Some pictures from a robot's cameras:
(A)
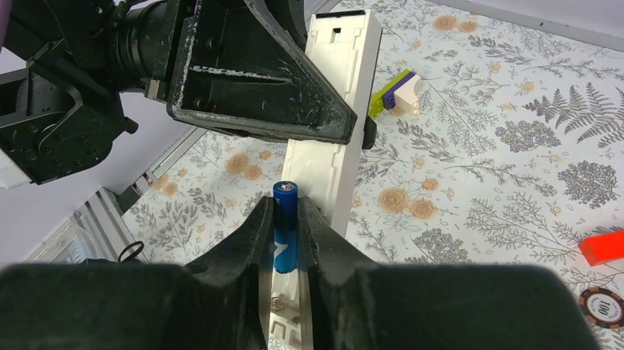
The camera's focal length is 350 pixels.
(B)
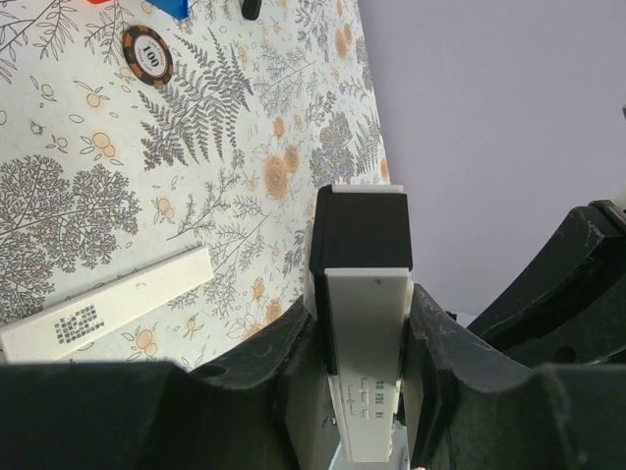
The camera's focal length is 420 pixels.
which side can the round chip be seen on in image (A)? right
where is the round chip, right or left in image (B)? left
